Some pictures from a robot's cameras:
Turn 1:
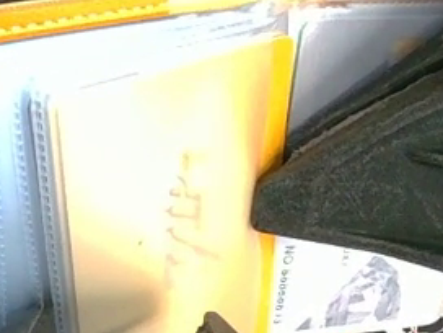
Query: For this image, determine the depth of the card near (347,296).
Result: I'd estimate 19.5 cm.
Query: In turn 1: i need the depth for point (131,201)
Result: That's 13.8 cm.
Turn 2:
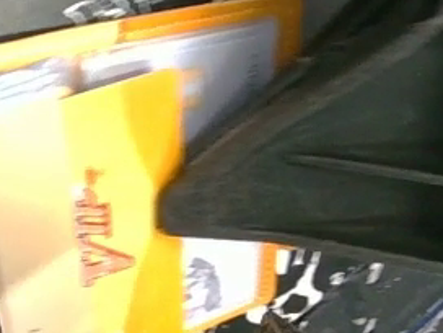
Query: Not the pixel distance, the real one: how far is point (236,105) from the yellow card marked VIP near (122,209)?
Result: They're about 4.5 cm apart.
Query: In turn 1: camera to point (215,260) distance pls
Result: It's roughly 16.0 cm from the lens.
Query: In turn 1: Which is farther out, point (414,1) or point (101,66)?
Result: Farther: point (414,1)
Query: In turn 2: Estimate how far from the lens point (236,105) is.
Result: 19.7 cm.
